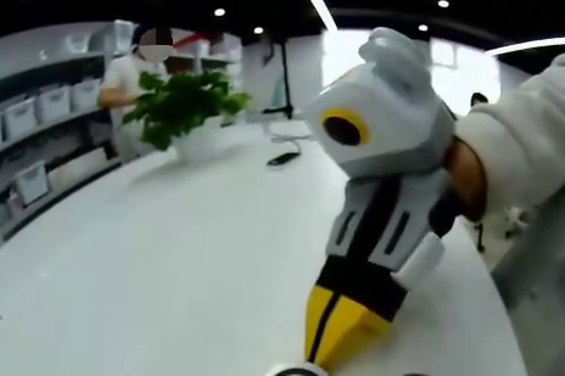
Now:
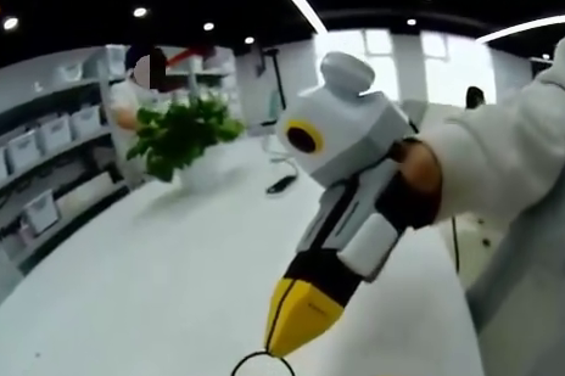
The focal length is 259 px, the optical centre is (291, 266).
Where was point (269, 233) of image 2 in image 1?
[270, 203]
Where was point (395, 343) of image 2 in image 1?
[420, 326]
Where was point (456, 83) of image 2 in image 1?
[463, 90]
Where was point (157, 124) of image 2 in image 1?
[159, 90]
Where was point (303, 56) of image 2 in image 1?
[310, 51]
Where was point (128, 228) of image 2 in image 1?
[117, 196]
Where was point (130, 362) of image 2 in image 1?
[98, 332]
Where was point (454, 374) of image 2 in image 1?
[487, 364]
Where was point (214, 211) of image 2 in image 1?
[210, 181]
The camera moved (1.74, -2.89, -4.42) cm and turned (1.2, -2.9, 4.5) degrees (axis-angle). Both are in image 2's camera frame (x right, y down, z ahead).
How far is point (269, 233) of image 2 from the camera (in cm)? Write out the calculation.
Same point in image 1: (270, 203)
Lens distortion: small
Corrected for the turn = (270, 203) rotated by (-1.2, 2.9, -4.5) degrees = (279, 210)
Shift in y = 210 − 233 = -23 px
Pixels from centre = 210 − 266 = -56 px
Depth = (focal length × move down − pixels from centre × move ahead) ÷ shift = (259 × (-2.89) − (-56) × (-4.42)) ÷ (-23) = (-748.51 − 247.52) ÷ (-23) = -996.03 ÷ (-23) = 43.3 cm
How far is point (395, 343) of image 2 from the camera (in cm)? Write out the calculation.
Same point in image 1: (420, 326)
Lens distortion: too large to triangulate
Depth by eye ≈ 21.9 cm
